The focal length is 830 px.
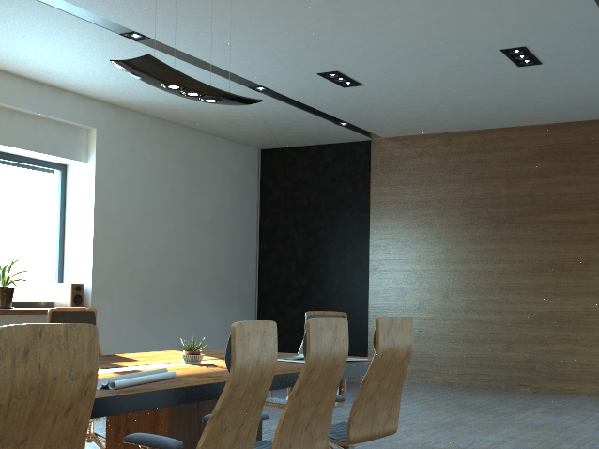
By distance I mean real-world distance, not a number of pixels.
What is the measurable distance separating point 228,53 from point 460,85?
274cm

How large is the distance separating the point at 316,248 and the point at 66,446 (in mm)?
10566

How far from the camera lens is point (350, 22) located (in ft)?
24.8

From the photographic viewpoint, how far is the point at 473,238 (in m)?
11.8

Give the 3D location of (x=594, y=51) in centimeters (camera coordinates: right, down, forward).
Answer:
(291, -171, 816)

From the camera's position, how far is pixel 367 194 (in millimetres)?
12894

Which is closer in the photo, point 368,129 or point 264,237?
point 368,129

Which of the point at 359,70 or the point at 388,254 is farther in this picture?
the point at 388,254

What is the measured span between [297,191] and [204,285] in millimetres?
2235

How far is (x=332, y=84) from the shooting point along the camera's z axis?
969 centimetres

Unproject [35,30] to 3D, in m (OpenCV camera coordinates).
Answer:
(-2.49, -1.83, 8.10)

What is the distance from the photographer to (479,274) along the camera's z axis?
11.7 metres

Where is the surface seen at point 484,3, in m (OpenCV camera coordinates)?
(1.55, -1.85, 6.97)

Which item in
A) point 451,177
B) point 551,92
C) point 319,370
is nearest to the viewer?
point 319,370

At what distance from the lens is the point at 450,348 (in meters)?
11.9

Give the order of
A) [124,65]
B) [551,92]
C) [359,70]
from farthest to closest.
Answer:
[551,92]
[359,70]
[124,65]

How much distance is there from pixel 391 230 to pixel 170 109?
372 cm

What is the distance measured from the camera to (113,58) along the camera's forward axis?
29.4 feet

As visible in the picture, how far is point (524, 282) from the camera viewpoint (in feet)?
37.4

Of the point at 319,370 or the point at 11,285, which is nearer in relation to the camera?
the point at 319,370

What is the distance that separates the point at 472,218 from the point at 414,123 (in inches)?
63.1

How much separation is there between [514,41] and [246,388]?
18.6ft

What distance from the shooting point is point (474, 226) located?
1185cm
